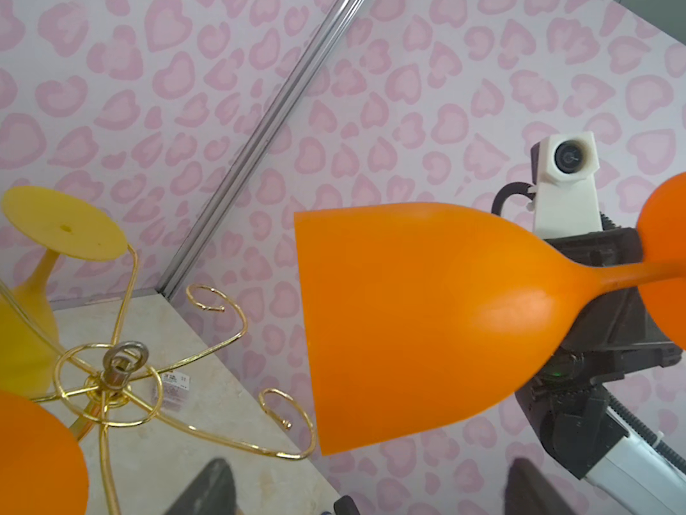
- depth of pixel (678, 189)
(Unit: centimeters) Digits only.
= 17.5
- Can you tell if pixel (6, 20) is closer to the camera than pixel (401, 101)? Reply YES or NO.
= YES
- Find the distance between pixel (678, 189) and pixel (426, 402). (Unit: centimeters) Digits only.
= 14.2
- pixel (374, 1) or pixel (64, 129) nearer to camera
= pixel (64, 129)
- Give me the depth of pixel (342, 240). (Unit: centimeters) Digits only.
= 13.4
